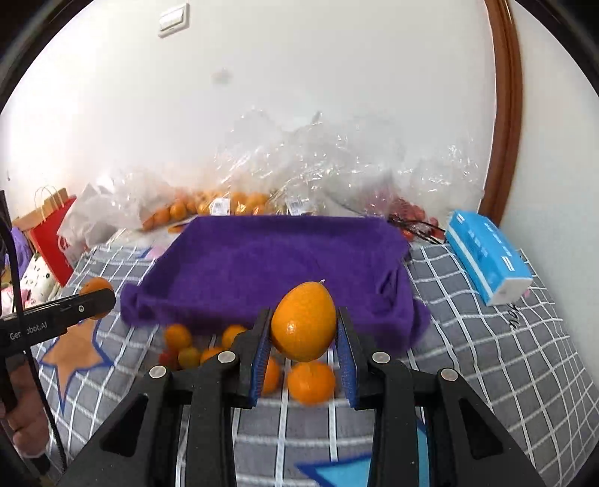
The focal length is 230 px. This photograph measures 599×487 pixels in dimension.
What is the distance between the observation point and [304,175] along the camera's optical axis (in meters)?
0.387

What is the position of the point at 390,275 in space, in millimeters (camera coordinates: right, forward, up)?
(103, 261, -23)

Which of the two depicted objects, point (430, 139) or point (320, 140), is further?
point (430, 139)

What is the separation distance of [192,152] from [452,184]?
1.926 ft

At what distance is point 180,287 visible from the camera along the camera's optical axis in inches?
11.45

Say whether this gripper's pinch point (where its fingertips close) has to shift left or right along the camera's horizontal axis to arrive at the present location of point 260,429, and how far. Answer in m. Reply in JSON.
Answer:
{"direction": "left", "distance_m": 0.038}

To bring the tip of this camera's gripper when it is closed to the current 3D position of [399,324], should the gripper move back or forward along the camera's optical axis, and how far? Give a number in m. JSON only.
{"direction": "forward", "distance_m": 0.072}

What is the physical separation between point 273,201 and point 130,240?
33.2 centimetres

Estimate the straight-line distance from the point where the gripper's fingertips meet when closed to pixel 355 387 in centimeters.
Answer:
6.6

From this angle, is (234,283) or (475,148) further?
(475,148)

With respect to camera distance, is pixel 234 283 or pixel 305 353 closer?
pixel 305 353

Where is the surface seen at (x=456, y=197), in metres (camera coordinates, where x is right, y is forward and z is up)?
(0.320, 0.396, 0.121)

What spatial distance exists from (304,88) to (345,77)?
89mm

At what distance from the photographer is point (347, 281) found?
0.963 ft

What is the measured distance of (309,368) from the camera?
178 millimetres

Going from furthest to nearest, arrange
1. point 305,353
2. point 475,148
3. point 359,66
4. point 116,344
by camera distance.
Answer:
point 475,148 → point 359,66 → point 116,344 → point 305,353

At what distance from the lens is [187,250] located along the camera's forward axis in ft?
1.109

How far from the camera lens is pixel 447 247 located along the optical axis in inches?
12.92

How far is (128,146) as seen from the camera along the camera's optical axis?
0.457m

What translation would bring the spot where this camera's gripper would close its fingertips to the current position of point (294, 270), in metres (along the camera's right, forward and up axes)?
(-0.014, 0.185, 0.016)

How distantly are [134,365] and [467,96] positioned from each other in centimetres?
76.3

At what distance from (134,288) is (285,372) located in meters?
0.212

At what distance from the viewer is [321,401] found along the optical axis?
165 mm

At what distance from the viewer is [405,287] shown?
0.783 feet

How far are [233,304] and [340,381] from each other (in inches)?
6.05

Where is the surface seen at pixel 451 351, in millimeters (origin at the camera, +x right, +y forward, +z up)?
(150, 186, -98)

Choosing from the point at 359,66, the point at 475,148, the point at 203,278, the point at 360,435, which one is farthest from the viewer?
the point at 475,148
